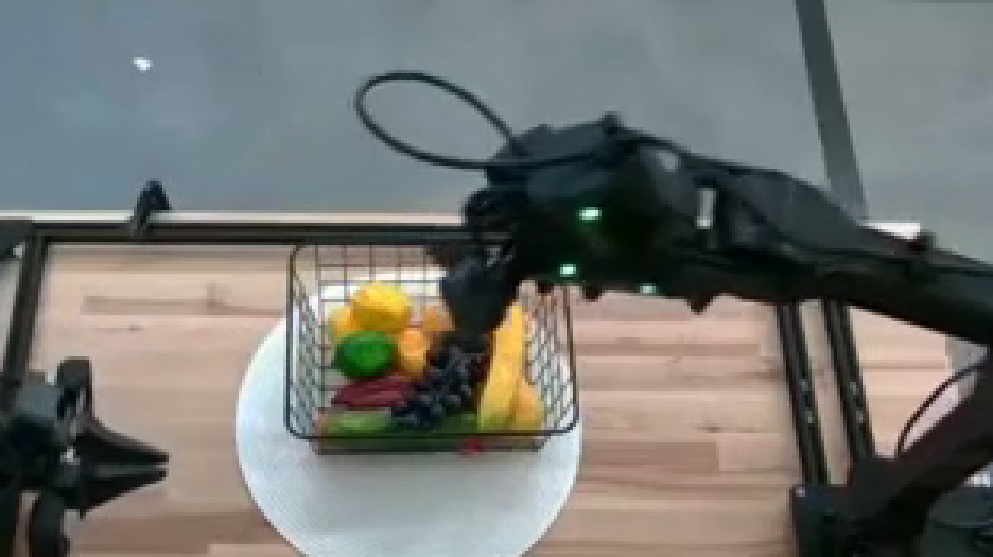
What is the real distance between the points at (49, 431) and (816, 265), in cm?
55.9
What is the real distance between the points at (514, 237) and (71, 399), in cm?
42.8
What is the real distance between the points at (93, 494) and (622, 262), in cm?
47.9
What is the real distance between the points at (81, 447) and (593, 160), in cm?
50.8
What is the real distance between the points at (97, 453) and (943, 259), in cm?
65.5
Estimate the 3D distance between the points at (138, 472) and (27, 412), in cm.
11.2
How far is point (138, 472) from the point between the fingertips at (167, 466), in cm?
2.8
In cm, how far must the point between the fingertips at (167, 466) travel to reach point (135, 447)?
3.1
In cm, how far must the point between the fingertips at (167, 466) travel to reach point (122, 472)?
4.0
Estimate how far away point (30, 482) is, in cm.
83.0
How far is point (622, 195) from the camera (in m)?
0.58
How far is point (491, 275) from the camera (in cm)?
68.4
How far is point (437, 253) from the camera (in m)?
0.77
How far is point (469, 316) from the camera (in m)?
0.68
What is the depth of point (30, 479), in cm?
82.8
